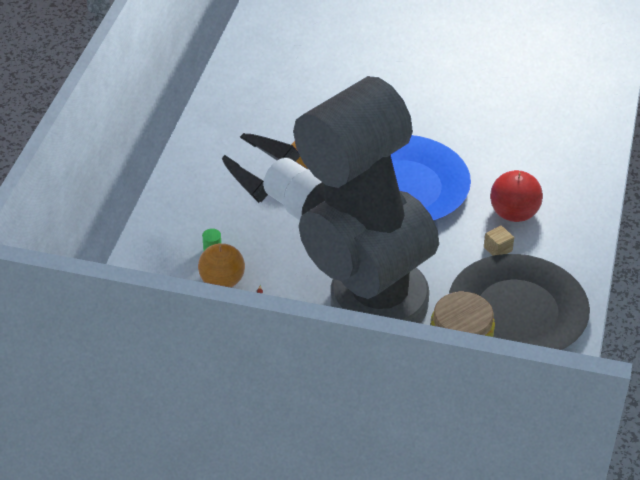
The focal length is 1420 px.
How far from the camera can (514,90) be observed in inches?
95.63

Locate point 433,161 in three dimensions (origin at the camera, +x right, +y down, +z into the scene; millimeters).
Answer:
(182, -126, 2285)

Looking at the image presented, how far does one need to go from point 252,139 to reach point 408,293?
343mm

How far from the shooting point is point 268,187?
81.52 inches

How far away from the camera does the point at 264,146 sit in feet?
6.99

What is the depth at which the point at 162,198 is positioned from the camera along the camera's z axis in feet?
7.33

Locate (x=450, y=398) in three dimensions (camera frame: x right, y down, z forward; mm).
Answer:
(132, 160, 1436)

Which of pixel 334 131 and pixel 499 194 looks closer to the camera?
pixel 334 131

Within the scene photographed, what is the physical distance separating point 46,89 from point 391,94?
6.417 ft

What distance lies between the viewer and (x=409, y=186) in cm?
224.9

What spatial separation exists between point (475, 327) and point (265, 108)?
68.4 cm

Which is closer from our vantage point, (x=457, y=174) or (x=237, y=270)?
(x=237, y=270)

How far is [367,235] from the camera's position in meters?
1.92

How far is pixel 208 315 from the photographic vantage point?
1441mm

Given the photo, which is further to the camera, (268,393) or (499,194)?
(499,194)

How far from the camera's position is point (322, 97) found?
241.4 centimetres

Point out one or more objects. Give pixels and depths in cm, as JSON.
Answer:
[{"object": "plate", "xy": [528, 299], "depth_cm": 207.6}]

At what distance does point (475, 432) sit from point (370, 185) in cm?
51.9
